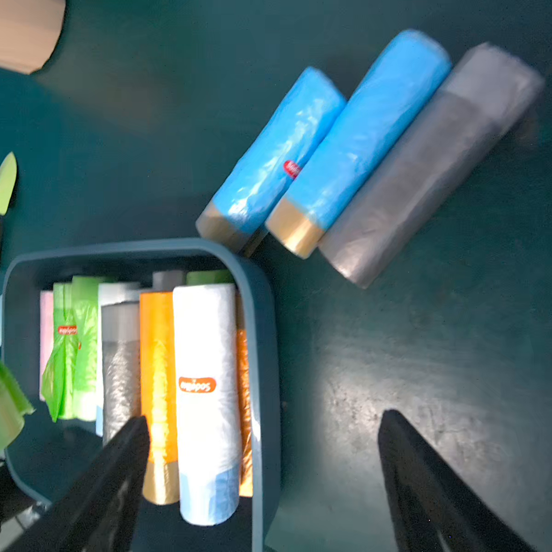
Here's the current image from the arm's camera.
Question: how far do my fingers have to go to hit the grey roll @ [425, 162], each way
a: 10 cm to the left, 5 cm up and 14 cm forward
b: 10 cm to the right, 5 cm up and 14 cm forward
c: 10 cm to the right, 5 cm down and 14 cm forward
d: 10 cm to the left, 5 cm down and 14 cm forward
Answer: b

